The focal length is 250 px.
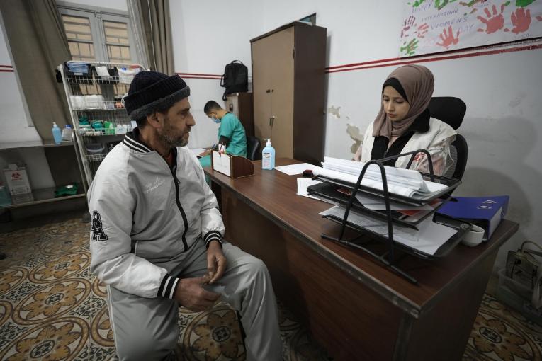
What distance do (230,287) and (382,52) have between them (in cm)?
257

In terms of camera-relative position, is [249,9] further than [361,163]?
Yes

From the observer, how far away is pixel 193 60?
3.67m

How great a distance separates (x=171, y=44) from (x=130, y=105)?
284cm

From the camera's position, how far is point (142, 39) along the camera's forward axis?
3.21 metres

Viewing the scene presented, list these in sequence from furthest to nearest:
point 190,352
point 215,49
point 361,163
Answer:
point 215,49, point 190,352, point 361,163

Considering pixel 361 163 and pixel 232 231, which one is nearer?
pixel 361 163

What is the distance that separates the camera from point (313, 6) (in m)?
3.07

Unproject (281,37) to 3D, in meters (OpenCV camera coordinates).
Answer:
(0.13, -1.69, 2.91)

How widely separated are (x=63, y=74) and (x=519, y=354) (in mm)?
4226

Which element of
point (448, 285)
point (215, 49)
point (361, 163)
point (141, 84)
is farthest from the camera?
point (215, 49)

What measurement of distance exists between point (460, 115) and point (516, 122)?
2.16 ft

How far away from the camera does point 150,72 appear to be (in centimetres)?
107

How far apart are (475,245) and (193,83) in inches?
152

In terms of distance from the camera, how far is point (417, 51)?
7.04ft

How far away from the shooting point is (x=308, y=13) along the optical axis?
3.15 m

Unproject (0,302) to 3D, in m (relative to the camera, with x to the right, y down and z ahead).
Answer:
(-1.85, 0.83, 1.68)

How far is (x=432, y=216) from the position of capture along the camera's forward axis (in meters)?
0.84

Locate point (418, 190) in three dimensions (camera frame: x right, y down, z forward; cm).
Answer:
(39, 3, 65)

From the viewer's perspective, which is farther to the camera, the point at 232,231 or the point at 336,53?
the point at 336,53

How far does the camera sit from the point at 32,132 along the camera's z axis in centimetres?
288

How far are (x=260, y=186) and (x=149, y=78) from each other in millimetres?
771

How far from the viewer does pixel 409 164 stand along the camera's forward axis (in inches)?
40.1
